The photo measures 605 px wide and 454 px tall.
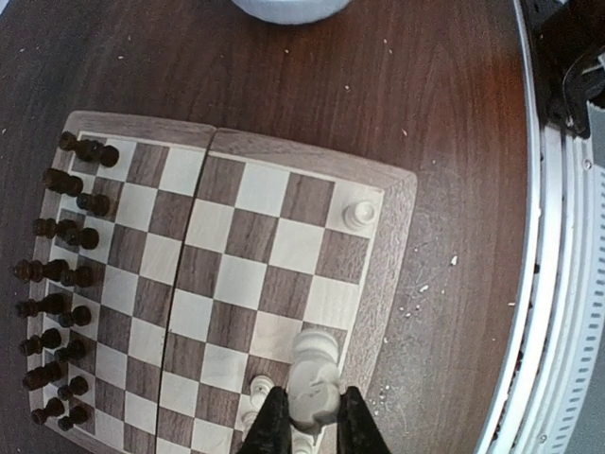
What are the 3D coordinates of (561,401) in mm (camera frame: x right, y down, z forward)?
(248, 163, 218)

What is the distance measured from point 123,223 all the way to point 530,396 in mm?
372

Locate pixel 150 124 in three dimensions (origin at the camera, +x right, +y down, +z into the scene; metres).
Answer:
(-0.118, -0.082, 0.204)

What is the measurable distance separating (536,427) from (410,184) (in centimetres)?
26.8

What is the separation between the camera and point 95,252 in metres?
0.20

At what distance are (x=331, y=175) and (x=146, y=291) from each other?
0.486ft

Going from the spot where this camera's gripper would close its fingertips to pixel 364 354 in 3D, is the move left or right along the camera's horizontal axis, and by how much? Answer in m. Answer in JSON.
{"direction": "right", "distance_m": 0.034}

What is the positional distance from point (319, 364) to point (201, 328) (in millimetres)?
130

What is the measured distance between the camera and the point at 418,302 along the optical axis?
0.23 meters

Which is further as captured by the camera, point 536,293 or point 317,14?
point 536,293

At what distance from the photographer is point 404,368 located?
8.76 inches

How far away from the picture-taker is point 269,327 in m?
0.20

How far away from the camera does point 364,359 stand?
199mm

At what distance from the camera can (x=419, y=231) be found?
0.23 m

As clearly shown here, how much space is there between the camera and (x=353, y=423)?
0.07 m

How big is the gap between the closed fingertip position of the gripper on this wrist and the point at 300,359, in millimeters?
15

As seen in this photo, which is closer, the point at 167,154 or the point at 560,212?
the point at 167,154

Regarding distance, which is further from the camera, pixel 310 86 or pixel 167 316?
pixel 310 86

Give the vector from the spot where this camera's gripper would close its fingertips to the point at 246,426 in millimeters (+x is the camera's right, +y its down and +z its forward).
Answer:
(-47, 80, 101)

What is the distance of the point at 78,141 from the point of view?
7.32 inches

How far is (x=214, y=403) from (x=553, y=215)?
318 mm

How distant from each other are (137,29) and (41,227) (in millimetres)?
209

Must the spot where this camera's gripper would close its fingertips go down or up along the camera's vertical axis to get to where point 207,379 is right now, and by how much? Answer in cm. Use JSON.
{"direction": "down", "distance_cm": 4.5}

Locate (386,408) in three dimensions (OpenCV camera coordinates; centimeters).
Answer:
(5.9, 13.5, 22.1)

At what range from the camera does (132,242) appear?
0.20 m
